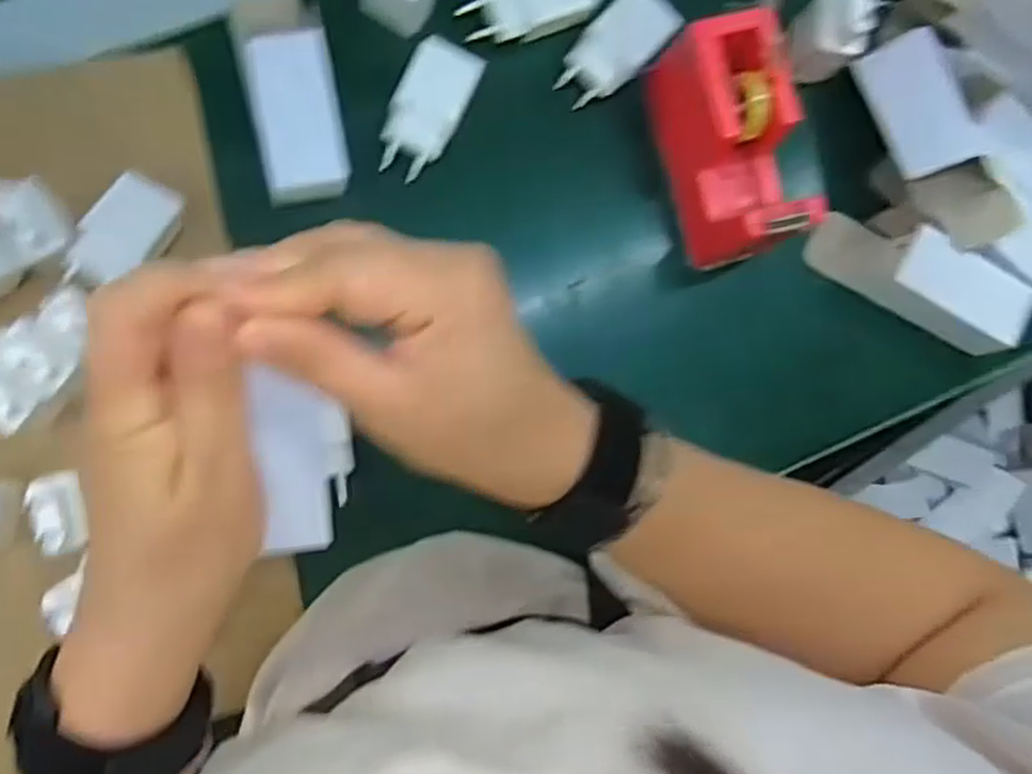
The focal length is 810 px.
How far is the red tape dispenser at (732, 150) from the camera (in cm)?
48.8
